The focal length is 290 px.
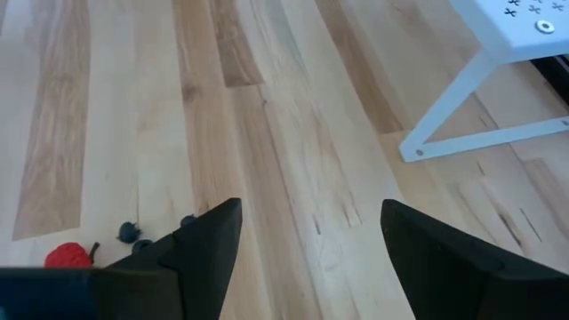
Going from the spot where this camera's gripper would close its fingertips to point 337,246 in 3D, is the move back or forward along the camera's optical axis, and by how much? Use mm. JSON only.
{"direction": "forward", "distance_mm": 117}

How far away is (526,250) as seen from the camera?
0.236m

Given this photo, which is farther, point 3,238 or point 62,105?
point 62,105

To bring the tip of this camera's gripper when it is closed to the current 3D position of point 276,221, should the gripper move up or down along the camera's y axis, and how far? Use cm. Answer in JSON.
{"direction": "down", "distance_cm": 3.1}

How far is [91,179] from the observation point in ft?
0.779

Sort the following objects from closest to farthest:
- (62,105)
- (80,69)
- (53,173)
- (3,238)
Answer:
(3,238) < (53,173) < (62,105) < (80,69)

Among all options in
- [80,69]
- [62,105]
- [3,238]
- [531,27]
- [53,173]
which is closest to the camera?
[531,27]

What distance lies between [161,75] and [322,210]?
21.0 centimetres

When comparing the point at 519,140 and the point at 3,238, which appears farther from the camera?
the point at 519,140

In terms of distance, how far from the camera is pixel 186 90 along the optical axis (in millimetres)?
286

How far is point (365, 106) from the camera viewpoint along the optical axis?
0.293 m

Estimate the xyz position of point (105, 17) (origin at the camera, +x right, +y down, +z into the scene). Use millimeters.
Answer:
(-206, -164, 325)

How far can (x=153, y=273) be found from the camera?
5.1cm

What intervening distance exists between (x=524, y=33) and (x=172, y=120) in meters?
0.261

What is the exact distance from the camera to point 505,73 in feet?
1.078

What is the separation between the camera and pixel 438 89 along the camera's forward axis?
0.310 m

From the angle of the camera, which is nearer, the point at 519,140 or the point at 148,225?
the point at 148,225

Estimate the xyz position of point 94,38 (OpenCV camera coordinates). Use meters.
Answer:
(-0.208, -0.132, 0.309)

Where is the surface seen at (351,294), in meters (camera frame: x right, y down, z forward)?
(0.049, 0.099, 0.211)

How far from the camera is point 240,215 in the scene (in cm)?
10.4

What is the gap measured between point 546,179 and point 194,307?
33.5 centimetres

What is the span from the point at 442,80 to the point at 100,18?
391mm

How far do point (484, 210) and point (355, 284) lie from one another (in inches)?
5.32

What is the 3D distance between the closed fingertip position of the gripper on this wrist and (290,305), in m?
0.129

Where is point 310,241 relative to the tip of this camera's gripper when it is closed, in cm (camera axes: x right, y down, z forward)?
(0.9, 4.5, 11.8)

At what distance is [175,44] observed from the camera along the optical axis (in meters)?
0.313

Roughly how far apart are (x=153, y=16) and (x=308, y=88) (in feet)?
0.667
